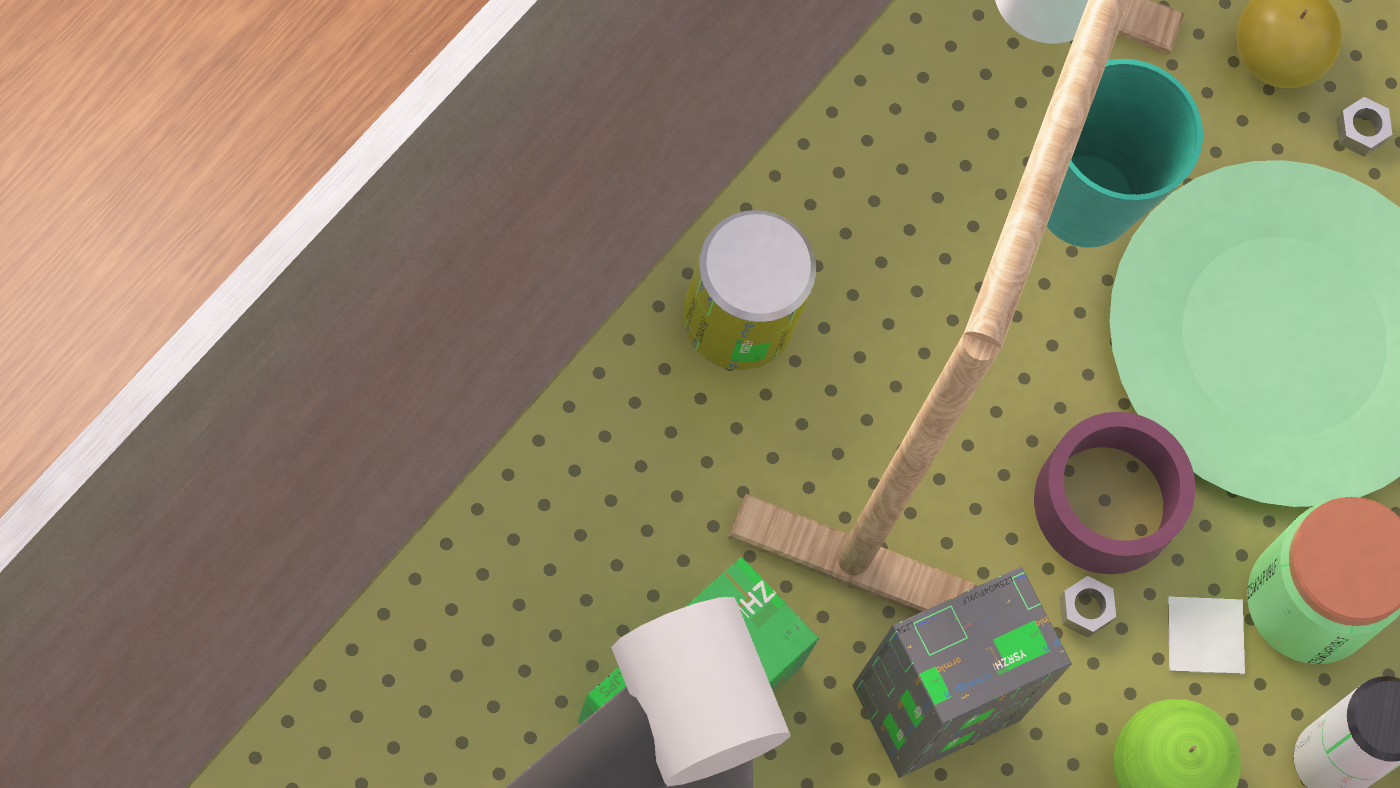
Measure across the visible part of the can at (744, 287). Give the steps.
True size ≈ 7.2 cm
Edge pixels: (695, 267), (801, 312)
Size in pixels = √((801 − 695)² + (312 − 267)²) = 115 px
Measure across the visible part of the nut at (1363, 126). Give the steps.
True size ≈ 4.1 cm
Edge pixels: (1339, 143), (1388, 110)
Size in pixels = √((1388 − 1339)² + (143 − 110)²) = 59 px
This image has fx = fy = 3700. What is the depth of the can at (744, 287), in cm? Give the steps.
Depth = focal length × true size / size in pixels = 3700 × 7.2 / 115 = 231.7 cm
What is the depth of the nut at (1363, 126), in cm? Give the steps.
Depth = focal length × true size / size in pixels = 3700 × 4.1 / 59 = 257.1 cm
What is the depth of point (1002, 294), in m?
1.936
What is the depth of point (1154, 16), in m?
2.508
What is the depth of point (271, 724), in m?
2.314
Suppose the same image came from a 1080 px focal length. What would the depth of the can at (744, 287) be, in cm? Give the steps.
Depth = focal length × true size / size in pixels = 1080 × 7.2 / 115 = 67.6 cm
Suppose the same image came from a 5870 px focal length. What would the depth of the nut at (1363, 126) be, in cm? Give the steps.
Depth = focal length × true size / size in pixels = 5870 × 4.1 / 59 = 407.9 cm
